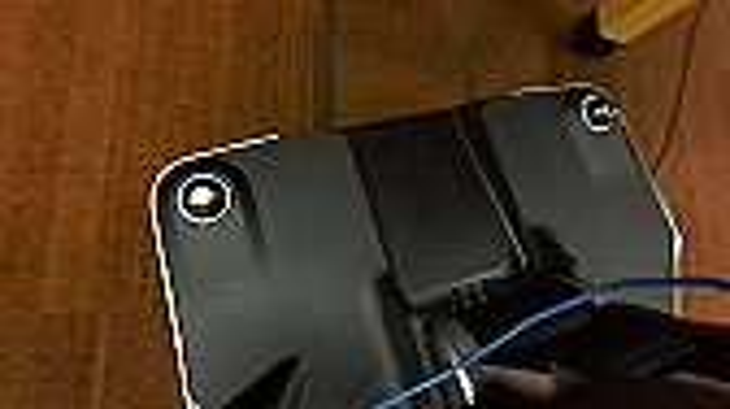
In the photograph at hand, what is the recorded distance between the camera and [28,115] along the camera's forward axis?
61.4 cm

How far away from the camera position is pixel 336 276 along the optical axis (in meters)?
0.424

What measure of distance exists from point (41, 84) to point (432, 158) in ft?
2.107

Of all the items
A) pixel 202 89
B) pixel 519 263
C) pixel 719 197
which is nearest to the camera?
pixel 519 263

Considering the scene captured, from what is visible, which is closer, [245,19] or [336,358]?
[336,358]

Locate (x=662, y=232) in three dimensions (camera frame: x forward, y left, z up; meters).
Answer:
(0.550, -0.416, -0.039)

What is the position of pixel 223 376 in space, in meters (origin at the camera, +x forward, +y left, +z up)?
(0.385, 0.138, -0.168)

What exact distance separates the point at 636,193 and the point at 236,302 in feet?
1.799

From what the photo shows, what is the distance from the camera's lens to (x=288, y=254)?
422mm

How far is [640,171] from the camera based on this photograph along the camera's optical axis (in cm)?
56.8

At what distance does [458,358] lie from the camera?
0.347 metres

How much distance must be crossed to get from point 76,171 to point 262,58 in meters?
0.365

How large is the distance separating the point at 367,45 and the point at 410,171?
1.367ft

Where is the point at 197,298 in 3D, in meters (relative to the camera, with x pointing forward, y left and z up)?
(0.396, 0.168, -0.094)

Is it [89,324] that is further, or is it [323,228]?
[89,324]

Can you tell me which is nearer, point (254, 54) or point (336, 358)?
point (336, 358)

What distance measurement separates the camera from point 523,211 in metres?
0.498

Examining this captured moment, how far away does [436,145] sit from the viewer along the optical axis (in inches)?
21.28

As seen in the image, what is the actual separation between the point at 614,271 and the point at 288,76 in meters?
0.627

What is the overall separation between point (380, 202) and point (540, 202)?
0.208 meters

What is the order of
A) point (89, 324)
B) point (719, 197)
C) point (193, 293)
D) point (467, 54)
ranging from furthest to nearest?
point (719, 197), point (467, 54), point (89, 324), point (193, 293)

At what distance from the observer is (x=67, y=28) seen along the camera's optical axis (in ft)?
2.208

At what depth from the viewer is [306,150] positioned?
45.9cm
